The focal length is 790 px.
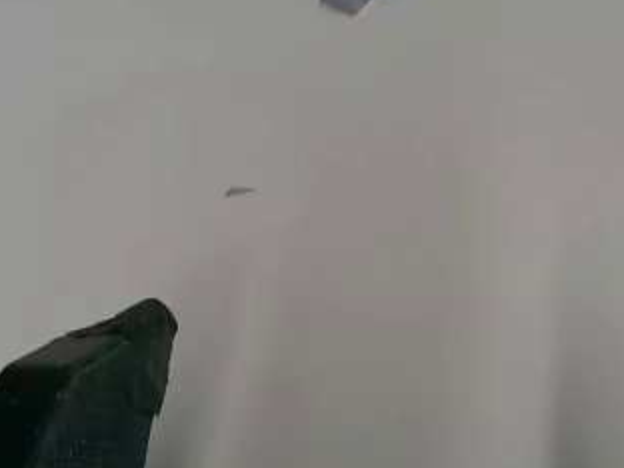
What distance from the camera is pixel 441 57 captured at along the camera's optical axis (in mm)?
211

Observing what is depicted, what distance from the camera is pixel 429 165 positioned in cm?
19.0

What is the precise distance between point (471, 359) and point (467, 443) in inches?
0.71

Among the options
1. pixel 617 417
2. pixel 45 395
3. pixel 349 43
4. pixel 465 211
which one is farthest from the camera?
pixel 349 43

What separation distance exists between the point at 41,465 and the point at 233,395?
3.71 inches

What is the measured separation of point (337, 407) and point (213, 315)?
3.4cm

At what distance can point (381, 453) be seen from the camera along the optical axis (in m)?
0.151

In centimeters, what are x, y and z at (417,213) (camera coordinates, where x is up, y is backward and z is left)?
(0.5, -18.2, -2.4)

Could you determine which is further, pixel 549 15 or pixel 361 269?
pixel 549 15

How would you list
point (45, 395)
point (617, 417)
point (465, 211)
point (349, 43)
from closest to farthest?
1. point (45, 395)
2. point (617, 417)
3. point (465, 211)
4. point (349, 43)

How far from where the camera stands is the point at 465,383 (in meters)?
0.158

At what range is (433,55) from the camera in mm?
212

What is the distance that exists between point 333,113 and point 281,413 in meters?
0.080

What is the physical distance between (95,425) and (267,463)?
0.257 feet

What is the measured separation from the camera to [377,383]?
0.159 metres

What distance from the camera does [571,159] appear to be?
188 millimetres

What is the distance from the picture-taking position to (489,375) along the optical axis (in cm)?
15.8

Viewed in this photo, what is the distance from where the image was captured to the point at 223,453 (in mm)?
153

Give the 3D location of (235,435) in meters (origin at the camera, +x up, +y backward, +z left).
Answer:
(-0.039, -0.155, 0.015)

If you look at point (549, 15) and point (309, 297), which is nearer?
point (309, 297)

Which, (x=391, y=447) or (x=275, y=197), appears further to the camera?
(x=275, y=197)

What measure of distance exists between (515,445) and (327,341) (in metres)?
0.044

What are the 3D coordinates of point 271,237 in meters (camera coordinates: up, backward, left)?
(-0.001, -0.181, 0.009)
